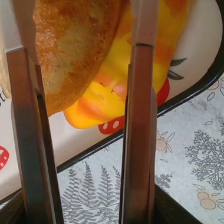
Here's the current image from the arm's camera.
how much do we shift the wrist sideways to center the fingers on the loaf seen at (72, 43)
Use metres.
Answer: Left 0.010 meters
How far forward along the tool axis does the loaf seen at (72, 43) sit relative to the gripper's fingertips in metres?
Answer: About 0.062 meters
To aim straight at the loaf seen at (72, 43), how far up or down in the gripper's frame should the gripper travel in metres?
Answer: Up 0.050 meters
